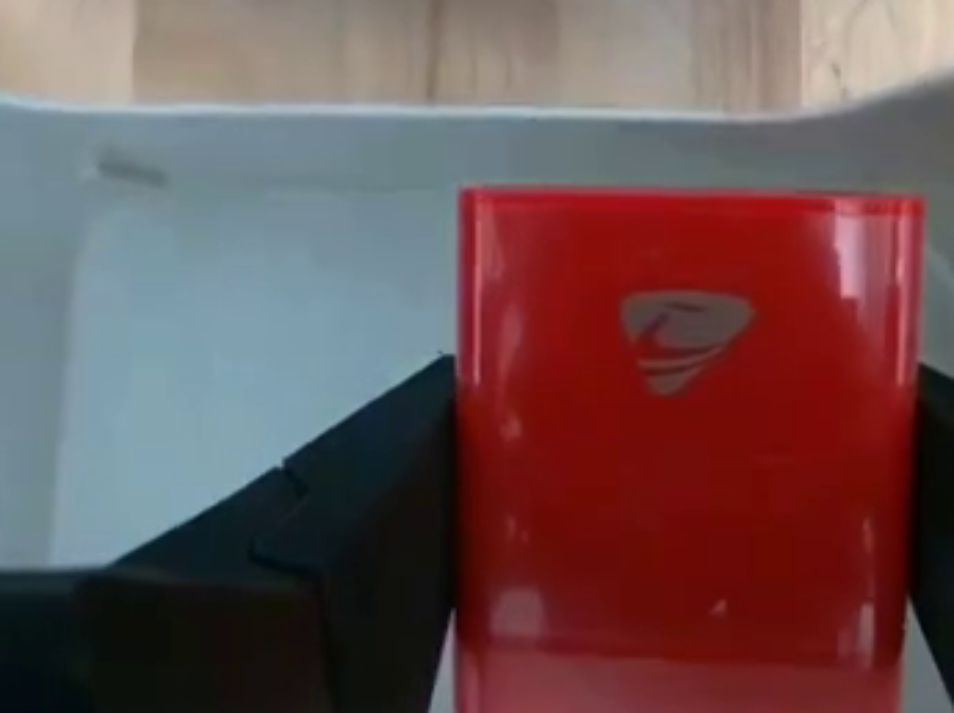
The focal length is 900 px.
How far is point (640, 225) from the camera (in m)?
0.085
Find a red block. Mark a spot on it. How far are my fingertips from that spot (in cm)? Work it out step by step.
Where the fingertips would meet: pixel (666, 387), depth ≈ 10.9 cm
Red block: pixel (689, 457), depth ≈ 8.5 cm
Ahead = object depth - fingertip depth = 8.5 - 10.9 = -2.4 cm
Right of the fingertips ≈ 0.0 cm
Down from the fingertips ≈ 0.3 cm
Total distance = √(ahead² + right² + down²) = √((-2.4)² + 0.0² + 0.3²) = 2.4 cm
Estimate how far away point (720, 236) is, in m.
0.084
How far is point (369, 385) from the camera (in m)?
0.174
